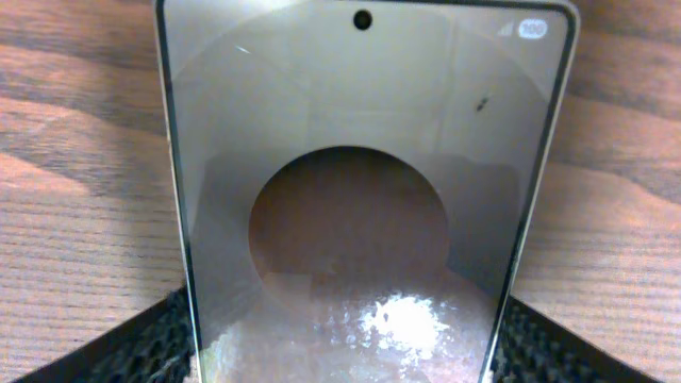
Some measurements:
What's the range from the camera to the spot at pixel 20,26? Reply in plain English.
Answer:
From the lens, the spot at pixel 20,26 is about 0.071 m away.
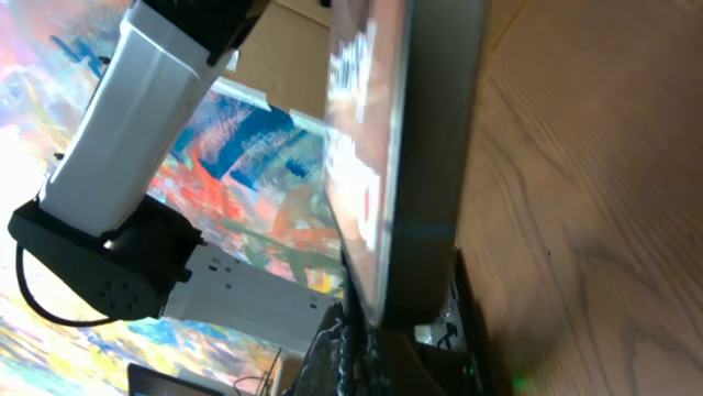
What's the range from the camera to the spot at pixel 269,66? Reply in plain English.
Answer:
From the lens, the spot at pixel 269,66 is about 0.790 m away.
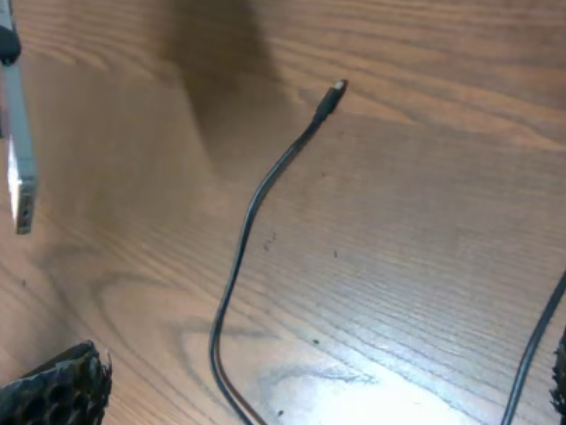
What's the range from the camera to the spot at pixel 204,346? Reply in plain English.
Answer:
From the lens, the spot at pixel 204,346 is about 0.384 m away.
